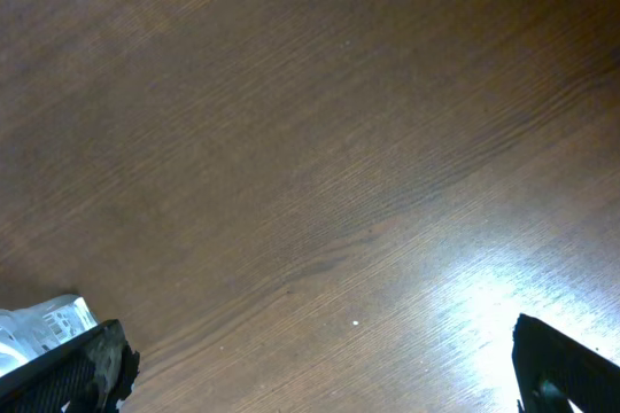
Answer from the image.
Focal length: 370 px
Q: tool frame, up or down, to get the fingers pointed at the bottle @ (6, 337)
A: down
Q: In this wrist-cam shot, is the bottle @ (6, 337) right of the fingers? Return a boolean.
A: false
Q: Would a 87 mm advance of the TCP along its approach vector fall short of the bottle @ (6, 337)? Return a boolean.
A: true
